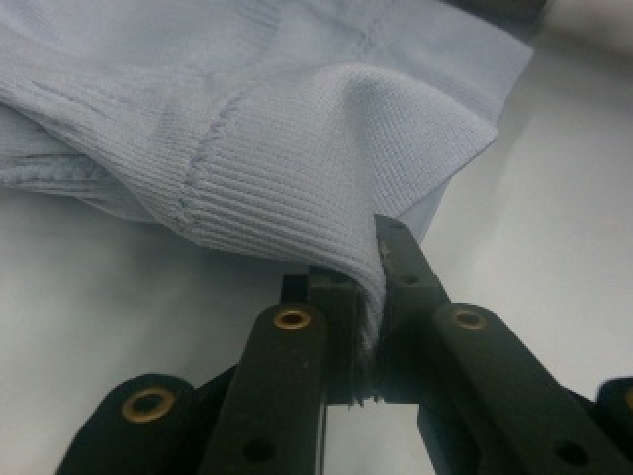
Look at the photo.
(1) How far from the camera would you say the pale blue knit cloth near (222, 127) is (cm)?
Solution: About 9.1 cm from the camera.
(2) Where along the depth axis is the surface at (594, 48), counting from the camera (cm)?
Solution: 22.8 cm.
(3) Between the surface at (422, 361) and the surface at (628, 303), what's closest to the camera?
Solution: The surface at (422, 361), by the look of it.
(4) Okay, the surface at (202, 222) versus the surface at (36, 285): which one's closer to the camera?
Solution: The surface at (202, 222), by the look of it.
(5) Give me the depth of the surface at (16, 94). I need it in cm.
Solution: It's about 10.1 cm away.
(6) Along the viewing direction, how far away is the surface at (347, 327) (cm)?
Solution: About 8.1 cm.
